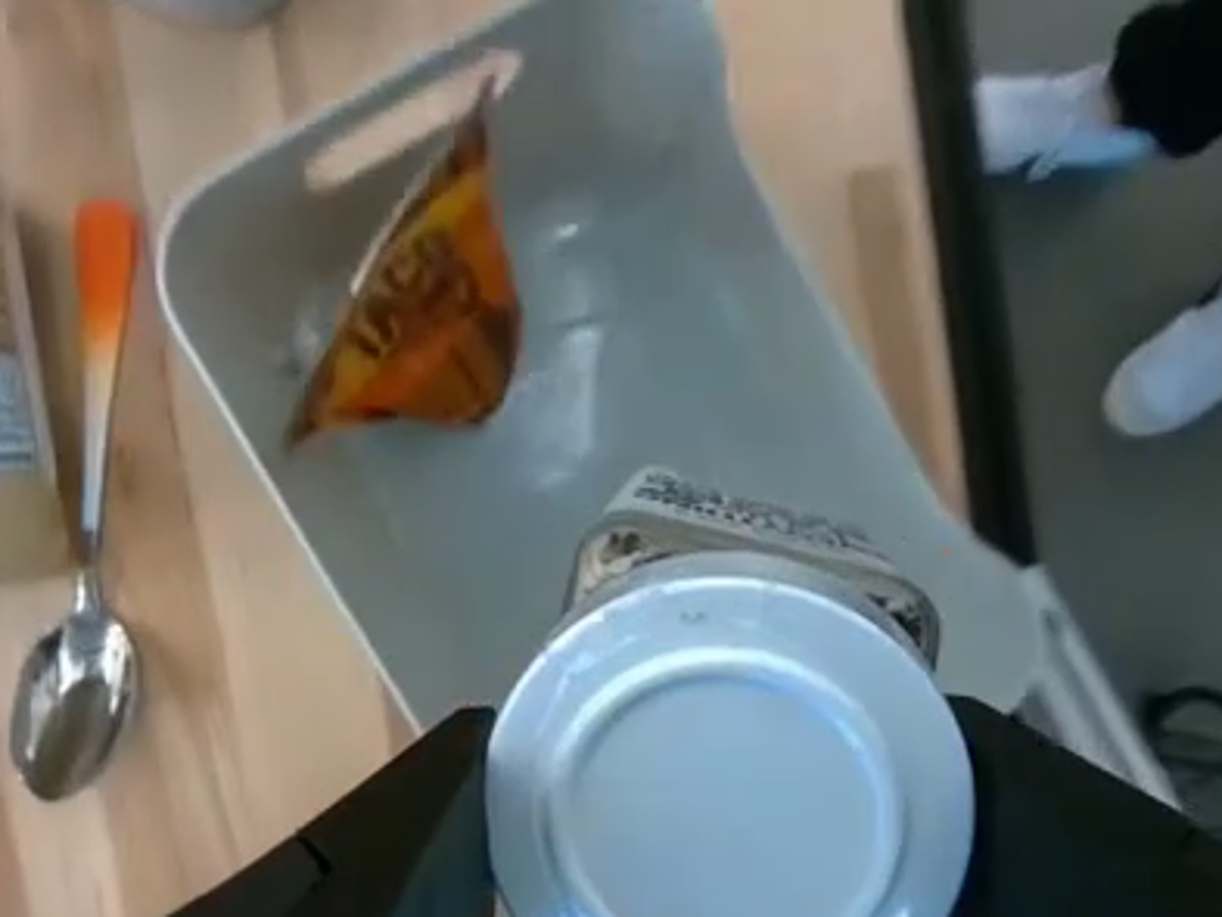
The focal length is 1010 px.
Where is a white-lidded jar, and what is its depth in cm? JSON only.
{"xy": [732, 794], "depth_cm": 8.8}
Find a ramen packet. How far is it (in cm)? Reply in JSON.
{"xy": [421, 355], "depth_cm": 24.2}
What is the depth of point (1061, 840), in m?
0.075
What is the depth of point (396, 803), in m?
0.081
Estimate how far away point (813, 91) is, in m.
0.300
